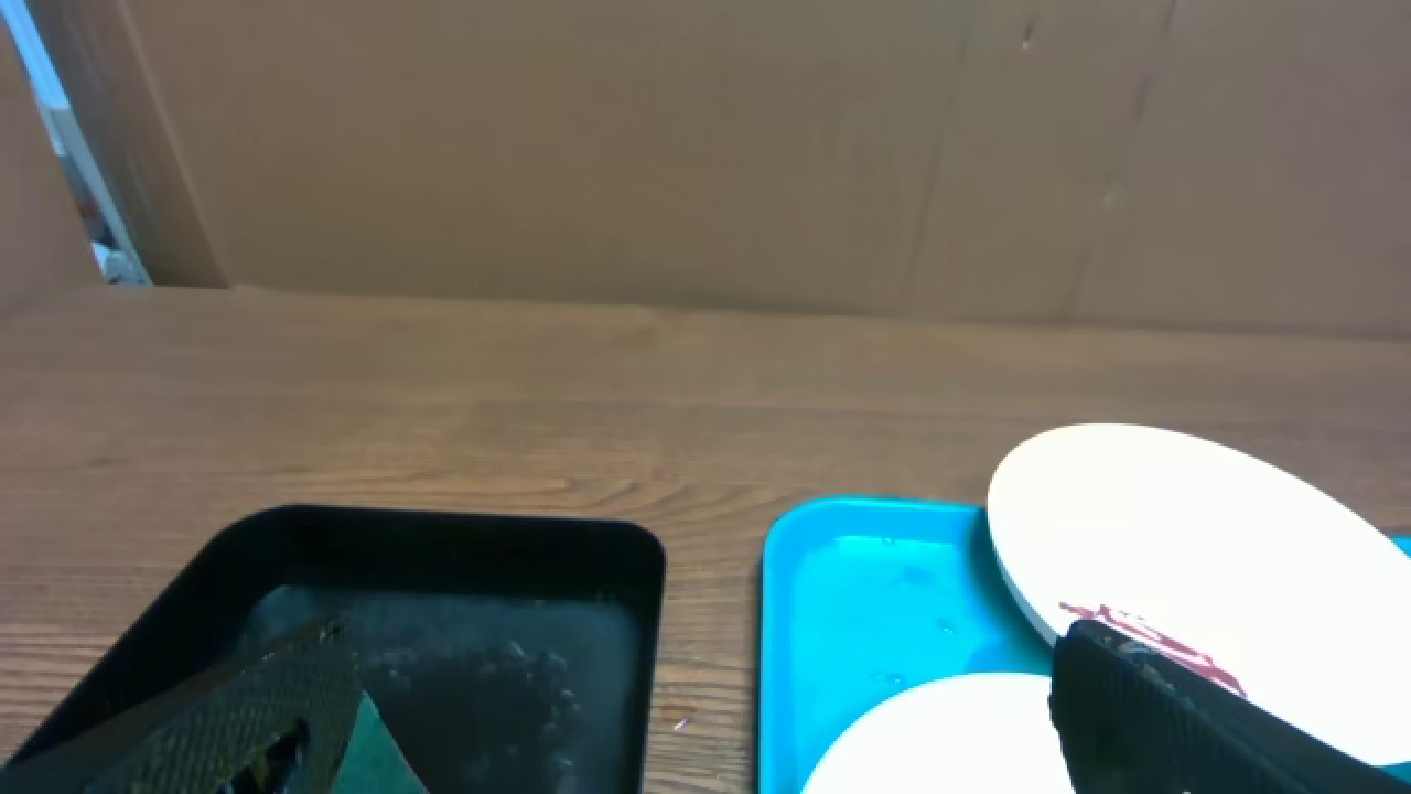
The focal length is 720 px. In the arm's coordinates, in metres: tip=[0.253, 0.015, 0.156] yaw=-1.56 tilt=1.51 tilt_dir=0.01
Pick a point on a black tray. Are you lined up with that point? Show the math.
Black tray: at (497, 607)
Going straight down, the gripper lands: below the picture
Error right in the picture ≈ -0.084 m
Error up in the picture ≈ 0.163 m
Picture right, in the arm's axes = (cos(yaw), sin(yaw)) = (cos(-1.56), sin(-1.56)) = (0.011, -1.000)
Picture up, in the arm's axes = (-sin(yaw), cos(yaw)) = (1.000, 0.011)
Move = error right * picture right + error up * picture up = -0.084 * (0.011, -1.000) + 0.163 * (1.000, 0.011) = (0.162, 0.086) m
New position = tip + move = (0.253, 0.015) + (0.162, 0.086) = (0.415, 0.101) m
Length of the move = sqrt(0.162^2 + 0.086^2) = 0.183 m
Lined up (within 0.02 m)? 0.183 >= 0.02, so no
